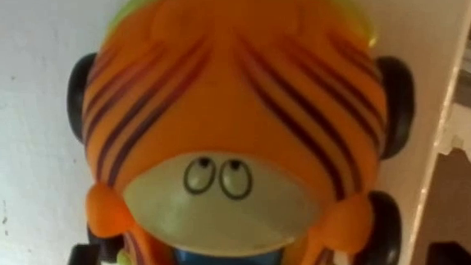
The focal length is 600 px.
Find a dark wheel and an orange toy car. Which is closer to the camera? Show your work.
Dark wheel: pixel (373, 263), depth ≈ 18.1 cm
Orange toy car: pixel (242, 113), depth ≈ 13.6 cm
Comparison: 13.6 < 18.1
Closer to the camera: orange toy car
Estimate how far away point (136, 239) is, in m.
0.167
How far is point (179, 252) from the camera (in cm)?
17.0
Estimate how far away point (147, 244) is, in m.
0.167
